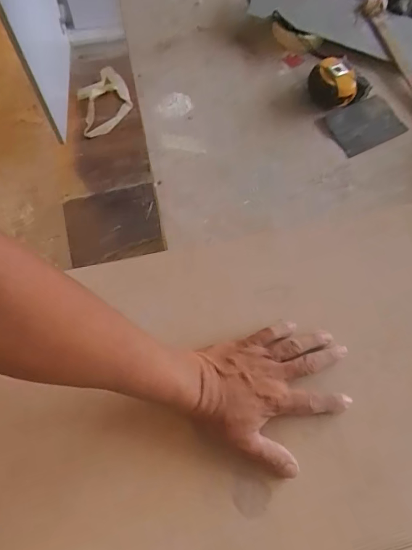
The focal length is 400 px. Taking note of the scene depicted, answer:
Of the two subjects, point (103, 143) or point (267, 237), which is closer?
point (267, 237)

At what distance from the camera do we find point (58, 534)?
1.337 feet

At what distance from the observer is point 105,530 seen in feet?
1.35

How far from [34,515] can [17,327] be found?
26.9cm

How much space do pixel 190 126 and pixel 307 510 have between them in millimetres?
520

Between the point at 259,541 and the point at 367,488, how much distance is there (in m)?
0.12

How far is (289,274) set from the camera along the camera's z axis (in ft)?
1.68

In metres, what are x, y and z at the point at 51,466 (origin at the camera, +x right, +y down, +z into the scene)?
(-0.162, 0.201, 0.424)

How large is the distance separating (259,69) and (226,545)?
2.144 ft

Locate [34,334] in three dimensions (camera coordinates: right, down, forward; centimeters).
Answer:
(-11.1, 3.8, 26.1)

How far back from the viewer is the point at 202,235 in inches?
21.21

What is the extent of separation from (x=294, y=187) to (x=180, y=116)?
0.20m

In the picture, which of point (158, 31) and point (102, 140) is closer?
point (158, 31)

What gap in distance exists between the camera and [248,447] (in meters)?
0.40

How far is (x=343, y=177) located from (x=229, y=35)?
1.031 feet

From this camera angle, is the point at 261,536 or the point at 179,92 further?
the point at 179,92

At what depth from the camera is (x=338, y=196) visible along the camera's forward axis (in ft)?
1.85

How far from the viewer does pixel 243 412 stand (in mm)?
408

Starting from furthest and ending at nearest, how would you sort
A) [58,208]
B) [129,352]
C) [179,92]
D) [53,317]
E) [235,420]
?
[58,208] → [179,92] → [235,420] → [129,352] → [53,317]

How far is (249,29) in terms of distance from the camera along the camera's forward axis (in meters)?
0.65

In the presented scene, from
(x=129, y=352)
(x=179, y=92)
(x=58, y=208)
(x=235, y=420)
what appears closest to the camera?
(x=129, y=352)

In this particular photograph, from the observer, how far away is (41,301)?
10.07 inches

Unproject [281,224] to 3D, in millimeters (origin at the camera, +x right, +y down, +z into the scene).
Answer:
(103, -69, 550)
